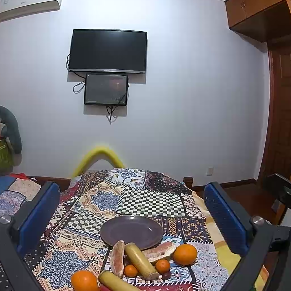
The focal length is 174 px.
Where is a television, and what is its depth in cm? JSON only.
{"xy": [108, 52], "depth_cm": 147.9}
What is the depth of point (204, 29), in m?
1.608
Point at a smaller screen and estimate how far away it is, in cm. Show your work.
Position in the image: (105, 90)
Opposite edges: (85, 89), (128, 91)
Size in pixels = sqrt((128 - 85)^2 + (91 - 89)^2) = 43 px
True size ≈ 39.9 cm
Distance = focal length * true size / size in pixels = 174 * 39.9 / 43 = 161.5 cm
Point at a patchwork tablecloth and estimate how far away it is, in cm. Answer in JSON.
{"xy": [151, 200], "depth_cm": 71.6}
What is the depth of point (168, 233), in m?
0.477
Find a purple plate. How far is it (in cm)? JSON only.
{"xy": [132, 230], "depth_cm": 49.7}
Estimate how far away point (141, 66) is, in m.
1.541
